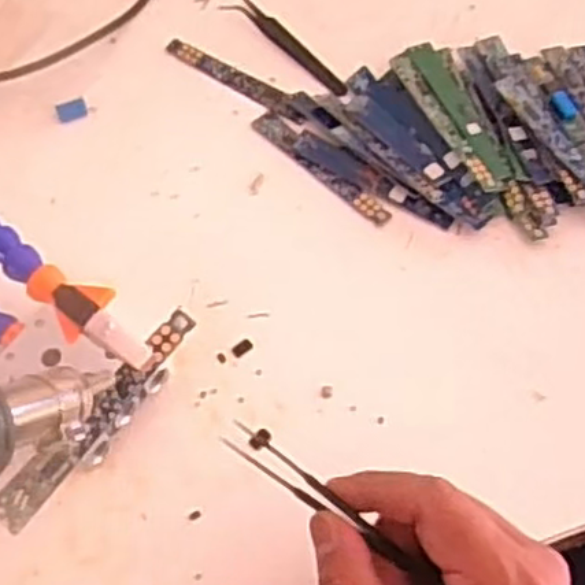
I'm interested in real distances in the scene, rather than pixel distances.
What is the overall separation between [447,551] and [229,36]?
35.5 cm

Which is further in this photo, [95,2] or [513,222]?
[95,2]

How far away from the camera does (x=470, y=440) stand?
0.439 m

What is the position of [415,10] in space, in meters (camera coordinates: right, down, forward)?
(0.076, -0.173, 0.559)

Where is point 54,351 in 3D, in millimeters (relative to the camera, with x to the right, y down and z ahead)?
(-115, 28, 455)

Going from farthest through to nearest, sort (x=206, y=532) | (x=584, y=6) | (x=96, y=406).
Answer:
(x=584, y=6) > (x=206, y=532) > (x=96, y=406)

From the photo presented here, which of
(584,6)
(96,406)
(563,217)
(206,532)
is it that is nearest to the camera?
(96,406)

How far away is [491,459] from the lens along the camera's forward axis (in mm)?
434

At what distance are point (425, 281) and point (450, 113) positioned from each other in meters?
0.100

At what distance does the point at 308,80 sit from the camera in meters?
0.542

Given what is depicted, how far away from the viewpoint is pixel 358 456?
441 mm

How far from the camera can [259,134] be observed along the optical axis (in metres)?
0.528

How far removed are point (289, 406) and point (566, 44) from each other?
273 millimetres

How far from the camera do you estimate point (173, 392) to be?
462 millimetres

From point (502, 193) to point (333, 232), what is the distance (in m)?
0.093

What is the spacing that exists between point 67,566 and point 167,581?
46 mm

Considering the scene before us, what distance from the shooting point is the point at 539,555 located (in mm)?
329

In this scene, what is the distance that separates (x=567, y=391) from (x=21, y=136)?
33.2cm

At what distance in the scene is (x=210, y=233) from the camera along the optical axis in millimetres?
504

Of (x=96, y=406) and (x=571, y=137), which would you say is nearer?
(x=96, y=406)

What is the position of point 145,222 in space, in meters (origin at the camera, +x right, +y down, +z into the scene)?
(-0.080, -0.038, 0.510)

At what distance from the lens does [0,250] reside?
39.2cm

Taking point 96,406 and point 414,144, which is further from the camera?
point 414,144
